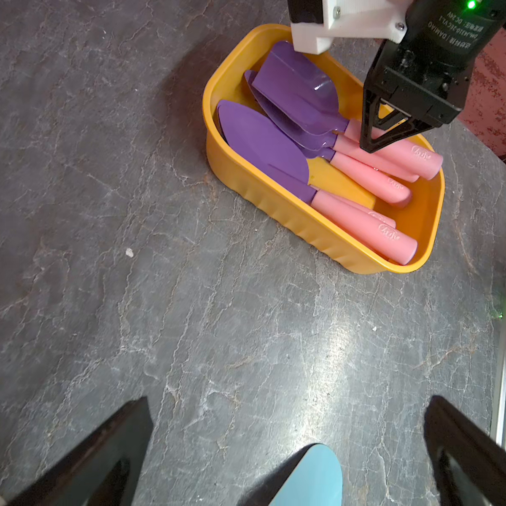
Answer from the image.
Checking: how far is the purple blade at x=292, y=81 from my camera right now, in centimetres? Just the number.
28.9
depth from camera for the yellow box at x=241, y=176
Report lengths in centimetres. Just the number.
23.8
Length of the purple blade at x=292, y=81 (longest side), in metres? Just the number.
0.102
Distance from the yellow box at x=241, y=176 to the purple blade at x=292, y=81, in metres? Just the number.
0.123
